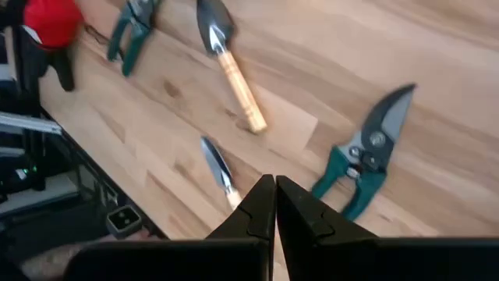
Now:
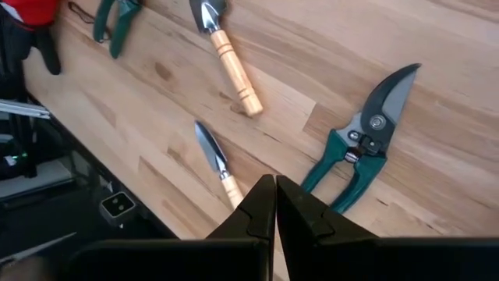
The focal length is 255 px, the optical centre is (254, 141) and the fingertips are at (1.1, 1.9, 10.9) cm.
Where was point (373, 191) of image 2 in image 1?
[375, 206]
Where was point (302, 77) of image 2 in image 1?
[305, 96]
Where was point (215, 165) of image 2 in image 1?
[220, 180]
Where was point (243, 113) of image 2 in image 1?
[248, 130]
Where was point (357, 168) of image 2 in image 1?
[359, 183]
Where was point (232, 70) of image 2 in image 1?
[238, 89]
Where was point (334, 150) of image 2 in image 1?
[336, 165]
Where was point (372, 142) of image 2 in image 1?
[372, 158]
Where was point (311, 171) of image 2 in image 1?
[314, 186]
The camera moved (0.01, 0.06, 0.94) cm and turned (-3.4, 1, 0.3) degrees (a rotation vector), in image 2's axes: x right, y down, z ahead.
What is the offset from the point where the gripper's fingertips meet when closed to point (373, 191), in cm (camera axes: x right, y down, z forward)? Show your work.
Match in image 1: (375, 206)
Lens distortion: small
Without the rotation = (375, 206) rotated by (3.4, -1, -0.3) degrees = (368, 189)
Shift in x = 368 - 373 = -5 px, too small to triangulate
Estimated depth ≈ 23.4 cm
Right of the camera = (x - centre x) * depth / focal length = (373 - 254) * 23.4 / 255 = 10.9 cm
Down from the camera = (y - centre y) * depth / focal length = (191 - 141) * 23.4 / 255 = 4.6 cm
From the fingertips = (right, down, depth) - fingertips = (10.9, 4.6, 23.4) - (1.1, 1.9, 10.9) = (9.8, 2.7, 12.5) cm
Would closing now pinch that exact spot? no
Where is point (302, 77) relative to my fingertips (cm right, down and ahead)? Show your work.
Match in image 1: (305, 96)
Lens distortion: small
Without the rotation = (305, 96) rotated by (3.4, -1, -0.3) degrees = (301, 80)
Shift in y = 80 - 77 = 3 px, too small to triangulate
Estimated depth ≈ 23.8 cm
Right of the camera = (x - centre x) * depth / focal length = (302 - 254) * 23.8 / 255 = 4.5 cm
Down from the camera = (y - centre y) * depth / focal length = (77 - 141) * 23.8 / 255 = -6.0 cm
From the fingertips = (right, down, depth) - fingertips = (4.5, -6.0, 23.8) - (1.1, 1.9, 10.9) = (3.4, -7.9, 12.9) cm
Would closing now pinch that exact spot? no
